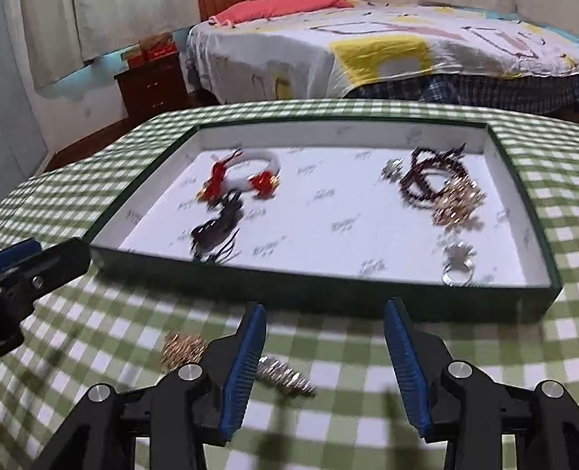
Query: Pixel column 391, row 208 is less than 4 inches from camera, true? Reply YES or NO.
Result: NO
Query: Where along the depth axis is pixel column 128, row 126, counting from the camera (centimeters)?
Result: approximately 214.5 centimeters
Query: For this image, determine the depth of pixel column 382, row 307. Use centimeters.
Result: approximately 16.4 centimeters
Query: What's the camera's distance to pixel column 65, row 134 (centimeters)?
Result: approximately 204.0 centimeters
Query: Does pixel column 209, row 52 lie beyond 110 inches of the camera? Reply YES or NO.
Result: NO
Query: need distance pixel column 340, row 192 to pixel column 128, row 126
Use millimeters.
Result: approximately 2405 millimeters
